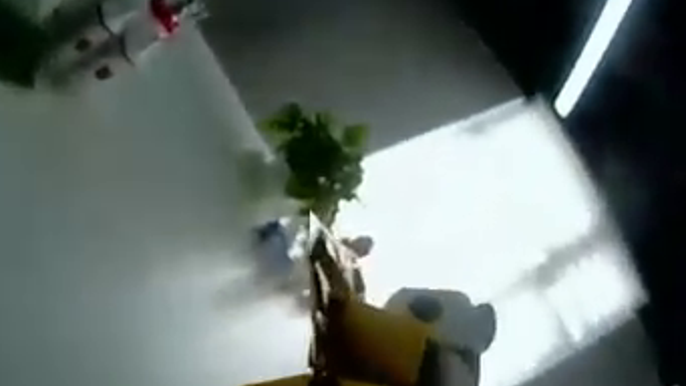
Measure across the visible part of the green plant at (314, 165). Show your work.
Real span ≈ 27.0 cm
Opposite edges: (277, 153), (361, 181)
Apparent span = √((361 - 277)² + (181 - 153)²) = 89 px
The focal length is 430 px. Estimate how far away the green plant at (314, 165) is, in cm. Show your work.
Distance = focal length × real span / apparent span = 430 × 27.0 / 89 = 130.4 cm
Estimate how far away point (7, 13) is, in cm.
27.5
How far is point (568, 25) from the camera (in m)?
2.534
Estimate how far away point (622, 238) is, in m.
2.413
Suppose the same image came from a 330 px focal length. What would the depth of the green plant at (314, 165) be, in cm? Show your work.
Distance = focal length × real span / apparent span = 330 × 27.0 / 89 = 100.1 cm
